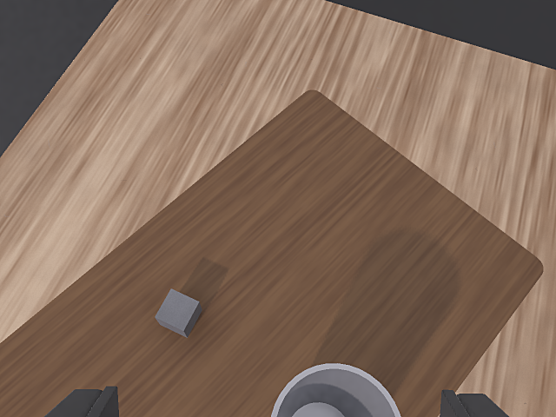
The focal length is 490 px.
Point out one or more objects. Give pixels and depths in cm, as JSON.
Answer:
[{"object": "block", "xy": [179, 313], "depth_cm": 34.6}]

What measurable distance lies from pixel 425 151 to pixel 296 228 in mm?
141

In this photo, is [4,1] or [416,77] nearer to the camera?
[416,77]

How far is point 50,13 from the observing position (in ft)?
4.297

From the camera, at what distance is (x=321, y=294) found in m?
0.380

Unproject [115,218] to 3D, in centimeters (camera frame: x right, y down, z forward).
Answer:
(-13.2, 0.8, 40.1)

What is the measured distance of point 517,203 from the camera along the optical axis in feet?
1.395

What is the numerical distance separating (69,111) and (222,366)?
26.6 cm

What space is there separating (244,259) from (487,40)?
1.229 meters

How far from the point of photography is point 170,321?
343 millimetres

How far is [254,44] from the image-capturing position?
19.36 inches

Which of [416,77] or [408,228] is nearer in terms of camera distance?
[408,228]

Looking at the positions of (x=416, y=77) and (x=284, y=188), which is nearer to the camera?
(x=284, y=188)

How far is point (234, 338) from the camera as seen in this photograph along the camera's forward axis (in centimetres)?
36.3

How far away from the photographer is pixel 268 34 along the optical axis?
19.64 inches

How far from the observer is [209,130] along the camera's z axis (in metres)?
0.443

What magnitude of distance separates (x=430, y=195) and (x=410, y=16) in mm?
1103

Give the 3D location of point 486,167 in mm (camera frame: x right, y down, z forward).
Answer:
(186, -37, 440)
